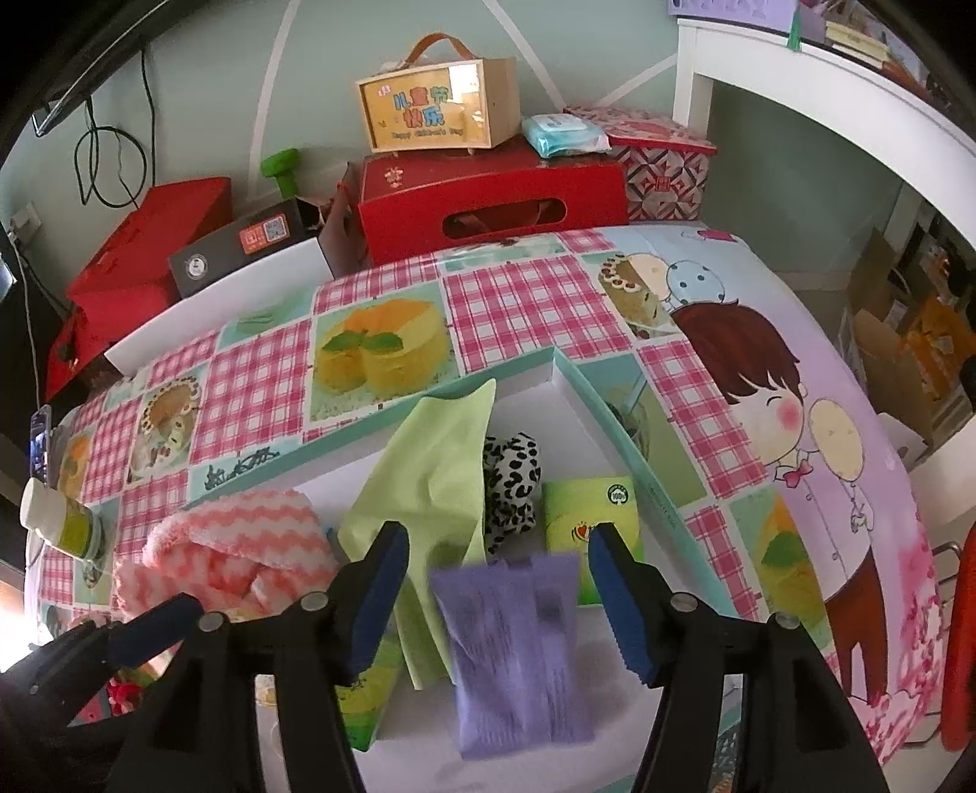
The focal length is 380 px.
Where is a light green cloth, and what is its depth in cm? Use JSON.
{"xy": [427, 464], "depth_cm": 18.9}
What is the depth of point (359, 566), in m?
0.09
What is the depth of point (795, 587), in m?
0.15
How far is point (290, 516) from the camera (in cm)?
16.4
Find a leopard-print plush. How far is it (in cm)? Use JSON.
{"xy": [513, 476], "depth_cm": 16.0}
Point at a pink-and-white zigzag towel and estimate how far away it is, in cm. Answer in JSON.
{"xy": [244, 537], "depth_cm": 14.1}
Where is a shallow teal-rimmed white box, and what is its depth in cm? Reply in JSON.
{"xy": [570, 422], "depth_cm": 22.6}
